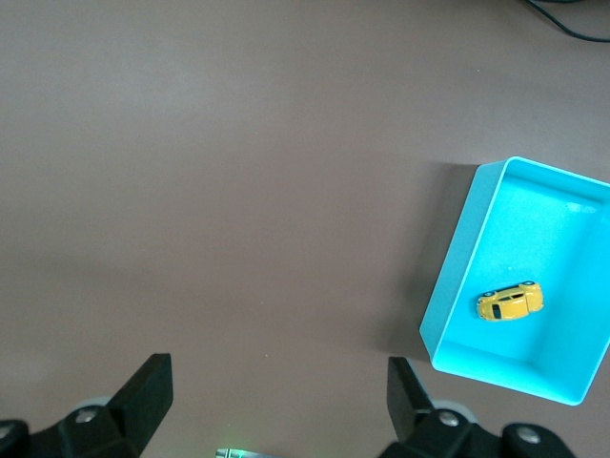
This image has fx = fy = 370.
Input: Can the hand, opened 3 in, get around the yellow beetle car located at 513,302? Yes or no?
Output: yes
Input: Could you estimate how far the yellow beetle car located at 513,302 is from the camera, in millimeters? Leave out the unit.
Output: 589
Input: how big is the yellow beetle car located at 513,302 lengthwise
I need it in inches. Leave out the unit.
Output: 4.1
